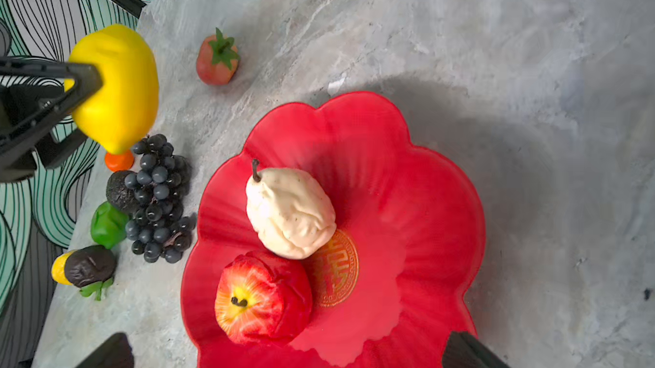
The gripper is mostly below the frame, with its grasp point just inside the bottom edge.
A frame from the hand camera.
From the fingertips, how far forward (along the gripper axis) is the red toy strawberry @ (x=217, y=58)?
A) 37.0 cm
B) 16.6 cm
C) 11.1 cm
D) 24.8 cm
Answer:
A) 37.0 cm
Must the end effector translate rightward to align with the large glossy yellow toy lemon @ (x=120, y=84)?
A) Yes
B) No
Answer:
B) No
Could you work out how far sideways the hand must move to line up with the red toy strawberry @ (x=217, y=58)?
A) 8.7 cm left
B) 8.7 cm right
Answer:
A) 8.7 cm left
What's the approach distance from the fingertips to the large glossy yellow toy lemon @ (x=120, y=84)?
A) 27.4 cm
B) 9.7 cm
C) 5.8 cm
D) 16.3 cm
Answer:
D) 16.3 cm
